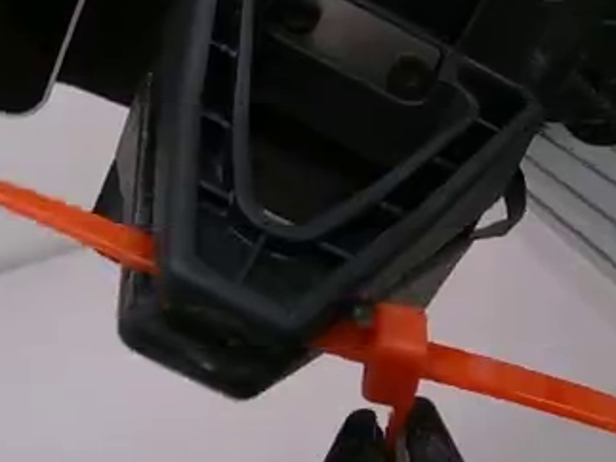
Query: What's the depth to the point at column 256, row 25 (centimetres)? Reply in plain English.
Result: The estimated depth of the point at column 256, row 25 from the camera is 11.0 cm.
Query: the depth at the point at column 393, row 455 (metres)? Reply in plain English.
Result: The camera is separated from the point at column 393, row 455 by 0.081 m.
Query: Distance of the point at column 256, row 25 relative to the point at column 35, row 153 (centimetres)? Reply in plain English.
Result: The direct distance between the point at column 35, row 153 and the point at column 256, row 25 works out to 78.0 cm.
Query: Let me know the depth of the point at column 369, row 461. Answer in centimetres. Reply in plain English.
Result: The point at column 369, row 461 appears at a camera distance of 7.7 cm.
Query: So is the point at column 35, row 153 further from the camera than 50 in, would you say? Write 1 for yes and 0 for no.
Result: 0
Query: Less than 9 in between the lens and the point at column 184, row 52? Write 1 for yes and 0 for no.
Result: 1
